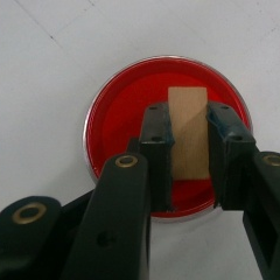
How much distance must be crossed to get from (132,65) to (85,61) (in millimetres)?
35

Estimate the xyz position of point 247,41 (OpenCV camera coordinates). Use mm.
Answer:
(61, -56, 135)

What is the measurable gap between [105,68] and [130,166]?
85 millimetres

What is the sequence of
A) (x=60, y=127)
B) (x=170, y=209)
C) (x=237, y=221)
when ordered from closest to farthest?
(x=170, y=209), (x=237, y=221), (x=60, y=127)

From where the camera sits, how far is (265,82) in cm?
13.0

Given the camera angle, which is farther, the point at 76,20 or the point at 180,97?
the point at 76,20

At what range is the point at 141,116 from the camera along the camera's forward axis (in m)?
0.122

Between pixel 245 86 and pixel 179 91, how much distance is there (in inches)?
2.05

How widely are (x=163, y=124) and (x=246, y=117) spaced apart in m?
0.048

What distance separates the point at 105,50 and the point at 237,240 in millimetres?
122

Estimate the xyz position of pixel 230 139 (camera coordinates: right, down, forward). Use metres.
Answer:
(0.029, 0.000, 0.077)

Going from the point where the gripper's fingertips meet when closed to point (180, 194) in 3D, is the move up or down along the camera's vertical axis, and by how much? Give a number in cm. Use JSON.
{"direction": "down", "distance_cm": 2.9}

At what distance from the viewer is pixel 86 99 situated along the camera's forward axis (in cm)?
14.1

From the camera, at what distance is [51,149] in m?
0.139

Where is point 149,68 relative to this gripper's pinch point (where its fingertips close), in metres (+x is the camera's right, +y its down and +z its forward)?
(-0.014, -0.030, 0.018)

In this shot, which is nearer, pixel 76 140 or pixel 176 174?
pixel 176 174

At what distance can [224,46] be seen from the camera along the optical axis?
0.137m

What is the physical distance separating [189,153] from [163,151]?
2.3 cm

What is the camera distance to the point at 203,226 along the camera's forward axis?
0.122 meters

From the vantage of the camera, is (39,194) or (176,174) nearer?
(176,174)

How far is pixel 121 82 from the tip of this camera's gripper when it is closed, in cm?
4.0

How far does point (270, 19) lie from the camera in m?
0.136

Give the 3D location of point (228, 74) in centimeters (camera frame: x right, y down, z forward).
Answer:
(4.8, -3.6, 13.4)

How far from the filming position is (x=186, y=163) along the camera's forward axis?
10.0 cm

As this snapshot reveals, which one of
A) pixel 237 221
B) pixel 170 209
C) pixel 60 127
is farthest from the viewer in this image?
pixel 60 127

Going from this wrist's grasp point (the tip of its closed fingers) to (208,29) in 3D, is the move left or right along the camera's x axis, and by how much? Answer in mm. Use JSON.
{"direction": "right", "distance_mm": 19}

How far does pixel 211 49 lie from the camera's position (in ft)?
0.451
